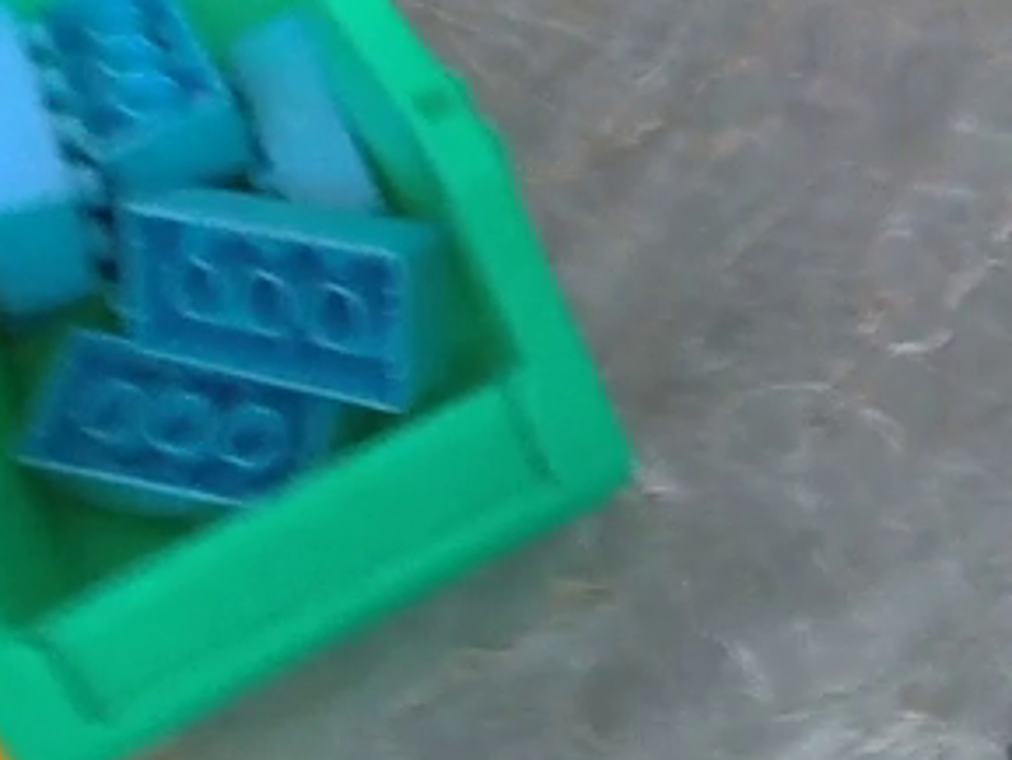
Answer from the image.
Query: Would someone who claims the blue lego near (x=313, y=166) lies right of the image centre be mistaken?
a. yes
b. no
Result: a. yes
Query: Using top-left origin pixel coordinates, which of the blue lego near (x=313, y=166) or the blue brick near (x=260, y=288) has the maximum vertical coordinate?
a. the blue brick
b. the blue lego
Result: a. the blue brick
Query: If the image is covered over from the top downward, is the blue lego near (x=313, y=166) hidden before the blue brick near (x=260, y=288)?
a. no
b. yes
Result: b. yes
Query: Of right or left, which half of the picture contains the part of the green container near (x=89, y=628)?
a. left
b. right
Result: a. left
